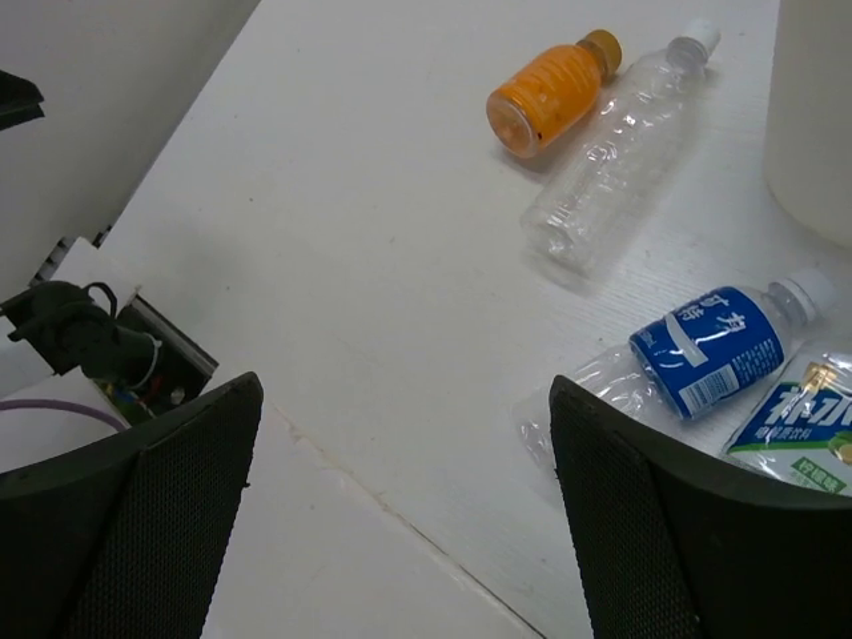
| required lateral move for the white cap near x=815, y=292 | right |
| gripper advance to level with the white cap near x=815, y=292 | 13.1 cm |
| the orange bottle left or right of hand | right |
